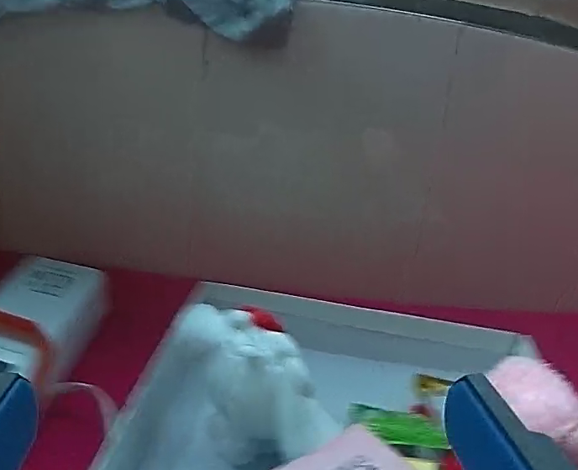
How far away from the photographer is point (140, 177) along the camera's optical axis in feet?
1.337

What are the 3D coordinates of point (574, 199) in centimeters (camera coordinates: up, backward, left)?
(3.1, -41.9, -26.1)

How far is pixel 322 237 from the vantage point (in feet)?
1.419

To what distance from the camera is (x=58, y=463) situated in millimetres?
252

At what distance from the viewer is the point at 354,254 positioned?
439 millimetres

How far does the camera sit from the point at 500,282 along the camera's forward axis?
0.452 m

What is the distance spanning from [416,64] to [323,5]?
0.083 metres

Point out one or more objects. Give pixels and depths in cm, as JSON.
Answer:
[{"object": "white-and-orange power bank", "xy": [12, 338], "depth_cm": 27.7}, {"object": "white plush toy", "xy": [247, 372], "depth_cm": 23.6}, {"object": "cardboard wall", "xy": [415, 170], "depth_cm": 40.8}]

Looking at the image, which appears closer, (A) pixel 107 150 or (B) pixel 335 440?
(B) pixel 335 440

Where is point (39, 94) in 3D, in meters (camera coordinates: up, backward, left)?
(0.115, -0.373, 0.200)

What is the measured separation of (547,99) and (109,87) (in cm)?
35.5

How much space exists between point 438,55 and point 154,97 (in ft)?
0.728

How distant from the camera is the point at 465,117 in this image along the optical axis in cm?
38.8

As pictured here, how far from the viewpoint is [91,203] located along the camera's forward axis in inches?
16.40

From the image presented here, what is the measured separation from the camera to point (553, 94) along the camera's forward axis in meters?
0.379

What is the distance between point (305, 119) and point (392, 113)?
0.224ft

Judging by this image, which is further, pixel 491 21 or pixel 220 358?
pixel 491 21

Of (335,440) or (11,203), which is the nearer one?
(335,440)
